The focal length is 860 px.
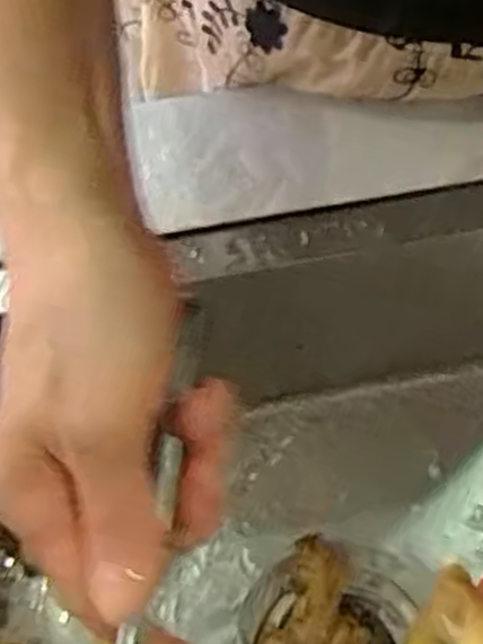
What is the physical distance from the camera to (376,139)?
16.48 inches

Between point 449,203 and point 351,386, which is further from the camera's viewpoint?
point 351,386

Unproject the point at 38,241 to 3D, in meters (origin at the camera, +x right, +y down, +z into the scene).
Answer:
(-0.058, -0.023, 0.254)

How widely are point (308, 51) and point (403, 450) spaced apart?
298 millimetres

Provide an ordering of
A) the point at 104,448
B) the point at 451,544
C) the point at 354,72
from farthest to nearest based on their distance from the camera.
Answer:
the point at 451,544 > the point at 354,72 > the point at 104,448

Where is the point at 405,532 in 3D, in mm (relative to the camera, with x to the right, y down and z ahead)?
(107, 137, 567)

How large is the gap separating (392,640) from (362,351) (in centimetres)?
18.8

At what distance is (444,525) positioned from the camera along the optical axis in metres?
0.564

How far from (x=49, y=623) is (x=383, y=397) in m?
0.254

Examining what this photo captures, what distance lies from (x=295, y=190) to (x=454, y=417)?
243mm

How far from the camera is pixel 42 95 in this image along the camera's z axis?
26.5cm

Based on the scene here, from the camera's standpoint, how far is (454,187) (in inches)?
16.23

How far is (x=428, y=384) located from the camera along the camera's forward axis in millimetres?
591

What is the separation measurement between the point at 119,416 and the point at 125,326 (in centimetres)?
2.5

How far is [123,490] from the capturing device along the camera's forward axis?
0.821 ft

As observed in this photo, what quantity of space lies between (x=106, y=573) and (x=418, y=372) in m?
0.381

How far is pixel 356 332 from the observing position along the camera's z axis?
0.602 m

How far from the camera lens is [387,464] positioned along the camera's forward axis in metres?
0.580

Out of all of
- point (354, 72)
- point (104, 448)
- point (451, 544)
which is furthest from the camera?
point (451, 544)

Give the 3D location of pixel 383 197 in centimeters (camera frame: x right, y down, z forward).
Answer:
(6.9, -6.0, 41.0)

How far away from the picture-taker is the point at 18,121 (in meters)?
0.258

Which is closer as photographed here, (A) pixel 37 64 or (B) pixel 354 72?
(A) pixel 37 64
